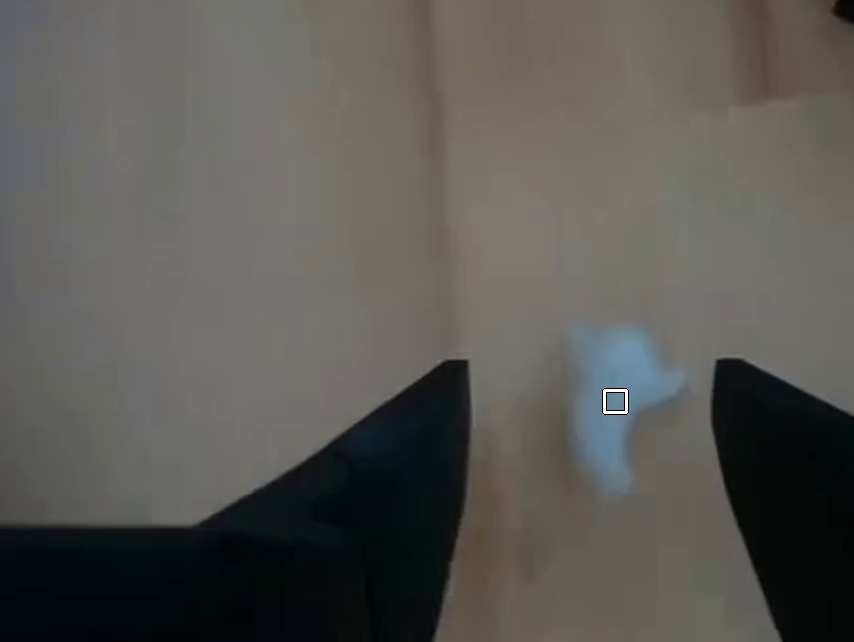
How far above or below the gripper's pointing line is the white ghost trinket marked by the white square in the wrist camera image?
2.0 cm down.

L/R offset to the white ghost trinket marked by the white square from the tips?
0.8 cm to the right.

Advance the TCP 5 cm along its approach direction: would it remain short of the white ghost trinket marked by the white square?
No.

